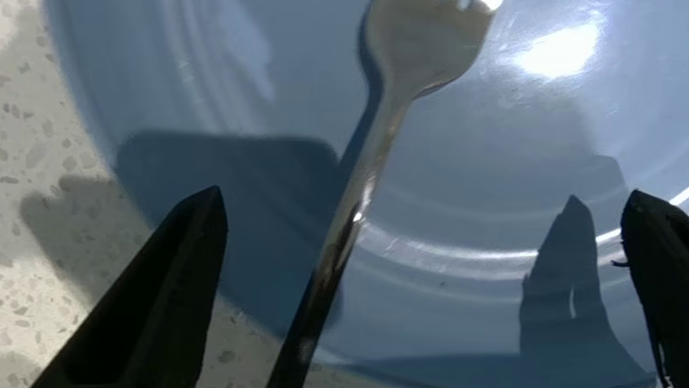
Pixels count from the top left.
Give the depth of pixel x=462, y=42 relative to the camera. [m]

0.136 m or so.

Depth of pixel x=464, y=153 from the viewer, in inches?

5.5 in.

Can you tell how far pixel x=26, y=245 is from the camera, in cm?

Looks like 15.0 cm.

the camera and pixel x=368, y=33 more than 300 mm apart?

No

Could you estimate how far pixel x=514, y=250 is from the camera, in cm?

13.7 cm.

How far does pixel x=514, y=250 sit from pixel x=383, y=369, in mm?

roughly 45 mm

